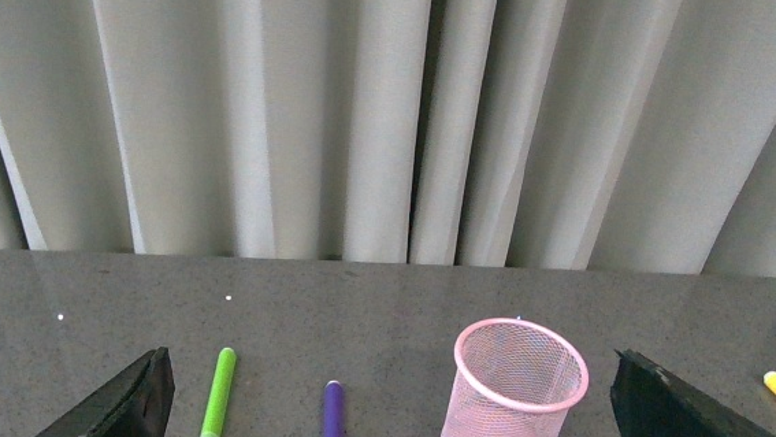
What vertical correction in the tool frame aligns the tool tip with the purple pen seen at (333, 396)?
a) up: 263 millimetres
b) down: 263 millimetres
b) down: 263 millimetres
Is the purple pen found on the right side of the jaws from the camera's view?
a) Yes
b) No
b) No
